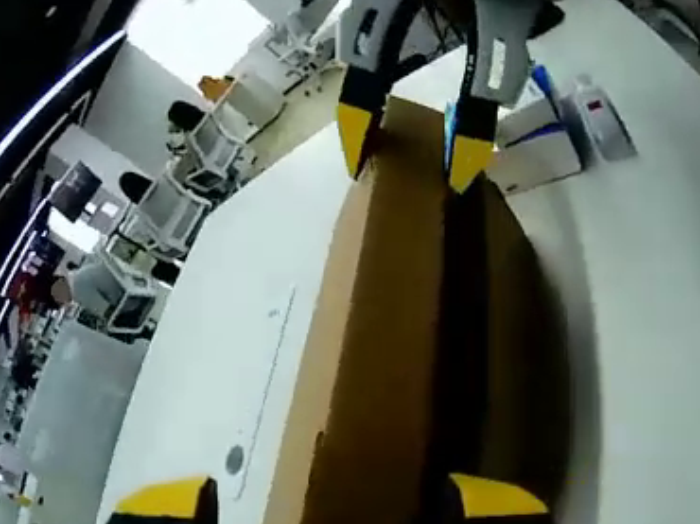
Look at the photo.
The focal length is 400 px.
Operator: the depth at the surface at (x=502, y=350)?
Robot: 21.1 cm
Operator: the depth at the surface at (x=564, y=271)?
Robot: 29.2 cm
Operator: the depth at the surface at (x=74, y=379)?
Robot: 84.8 cm
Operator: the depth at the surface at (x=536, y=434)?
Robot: 23.5 cm
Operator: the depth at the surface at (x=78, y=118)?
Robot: 469.1 cm
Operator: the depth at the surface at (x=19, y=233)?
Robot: 438.1 cm
